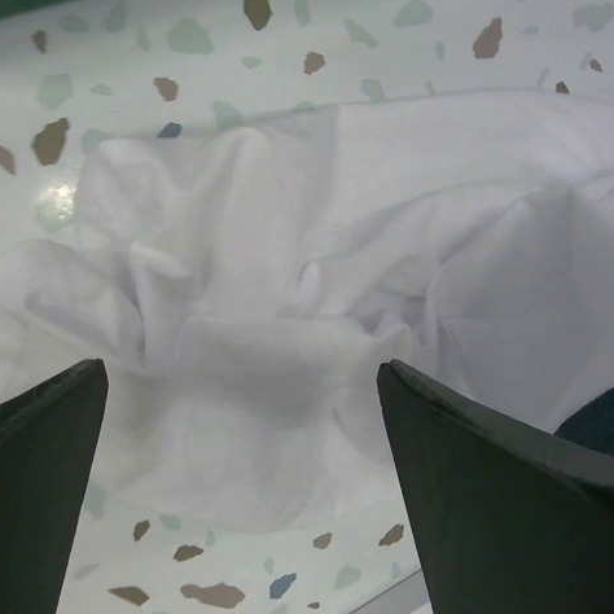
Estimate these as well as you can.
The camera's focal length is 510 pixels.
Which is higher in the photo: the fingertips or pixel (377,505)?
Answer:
the fingertips
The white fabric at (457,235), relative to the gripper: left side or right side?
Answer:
right
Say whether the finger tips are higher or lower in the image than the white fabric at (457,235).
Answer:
lower
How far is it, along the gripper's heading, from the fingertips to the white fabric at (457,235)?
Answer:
around 9.7 cm
